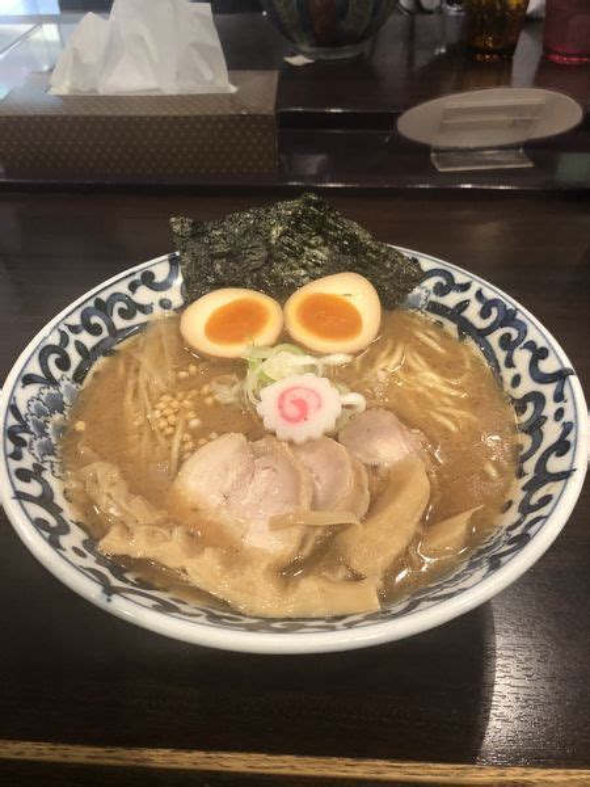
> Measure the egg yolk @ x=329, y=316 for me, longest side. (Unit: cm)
3.2 cm
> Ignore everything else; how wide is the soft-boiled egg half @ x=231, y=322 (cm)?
3.4 cm
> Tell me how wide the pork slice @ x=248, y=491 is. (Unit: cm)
5.3 cm
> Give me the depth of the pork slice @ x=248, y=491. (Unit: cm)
33.3 cm
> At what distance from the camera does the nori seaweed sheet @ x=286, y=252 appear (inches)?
17.1 in
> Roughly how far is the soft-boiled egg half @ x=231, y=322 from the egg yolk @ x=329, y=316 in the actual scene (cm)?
4.8 cm
